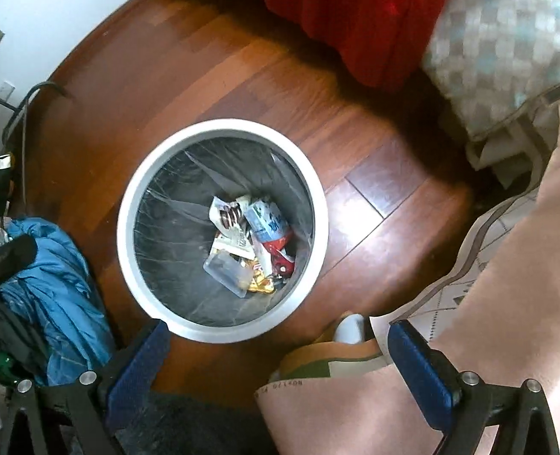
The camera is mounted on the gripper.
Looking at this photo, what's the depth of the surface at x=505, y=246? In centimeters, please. The distance from the camera to the surface at x=505, y=246 is 18.9 centimeters.
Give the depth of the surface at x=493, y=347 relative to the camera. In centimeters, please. The surface at x=493, y=347 has a depth from the camera of 12.4 centimeters.
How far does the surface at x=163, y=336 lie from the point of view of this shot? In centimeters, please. The surface at x=163, y=336 has a depth from the camera of 9.6 centimeters.
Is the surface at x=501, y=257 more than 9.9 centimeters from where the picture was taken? yes
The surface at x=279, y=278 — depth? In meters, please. The range from the camera to the surface at x=279, y=278 is 0.469 meters.
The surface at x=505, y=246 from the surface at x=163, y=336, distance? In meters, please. The distance of the surface at x=505, y=246 from the surface at x=163, y=336 is about 0.288 meters.
